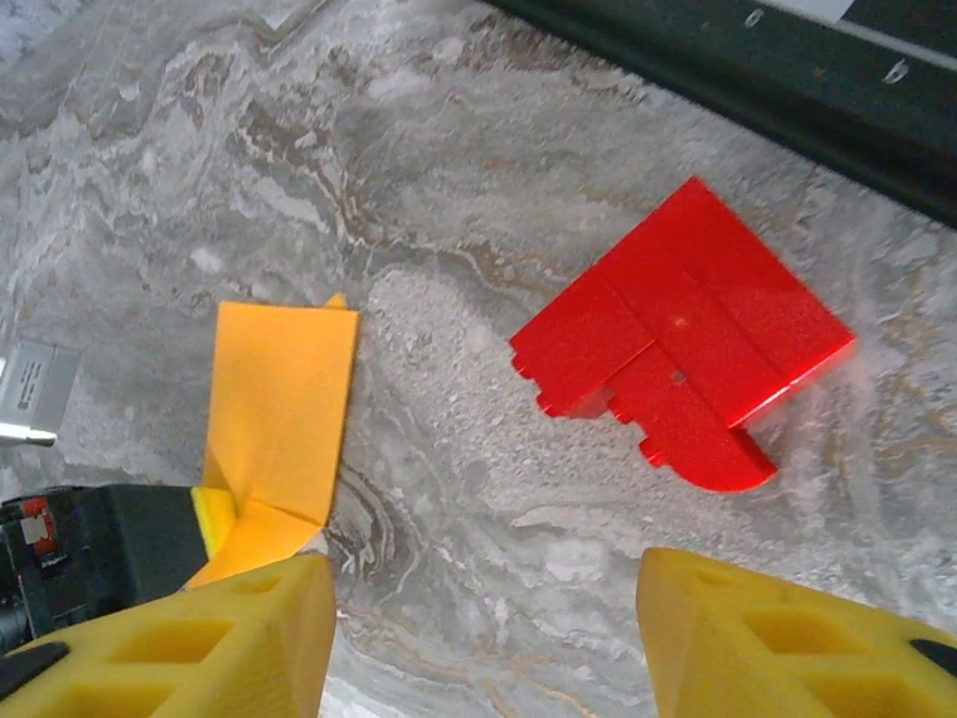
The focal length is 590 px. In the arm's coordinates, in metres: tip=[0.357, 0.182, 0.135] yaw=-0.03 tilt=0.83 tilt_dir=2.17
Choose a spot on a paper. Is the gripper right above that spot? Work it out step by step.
Paper: pixel (286, 406)
Spot straight below the gripper: (680, 523)
Error right in the picture ≈ -0.189 m
Error up in the picture ≈ 0.053 m
Picture right, in the arm's axes = (cos(yaw), sin(yaw)) = (cos(-0.03), sin(-0.03)) = (1.000, -0.030)
Picture up, in the arm's axes = (-sin(yaw), cos(yaw)) = (0.030, 1.000)
Move = error right × picture right + error up × picture up = -0.189 × (1.000, -0.030) + 0.053 × (0.030, 1.000) = (-0.187, 0.059) m
New position = tip + move = (0.357, 0.182) + (-0.187, 0.059) = (0.170, 0.241) m
Length of the move = √((-0.187)² + 0.059²) = 0.196 m
Lined up (within 0.02 m)? 0.196 ≥ 0.02, so no
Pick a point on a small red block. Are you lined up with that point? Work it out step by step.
Small red block: pixel (688, 335)
Spot straight below the gripper: (680, 523)
Error right in the picture ≈ 0.015 m
Error up in the picture ≈ 0.054 m
Picture right, in the arm's axes = (cos(yaw), sin(yaw)) = (cos(-0.03), sin(-0.03)) = (1.000, -0.030)
Picture up, in the arm's axes = (-sin(yaw), cos(yaw)) = (0.030, 1.000)
Move = error right × picture right + error up × picture up = 0.015 × (1.000, -0.030) + 0.054 × (0.030, 1.000) = (0.017, 0.054) m
New position = tip + move = (0.357, 0.182) + (0.017, 0.054) = (0.374, 0.236) m
Length of the move = √(0.017² + 0.054²) = 0.057 m
Lined up (within 0.02 m)? 0.057 ≥ 0.02, so no
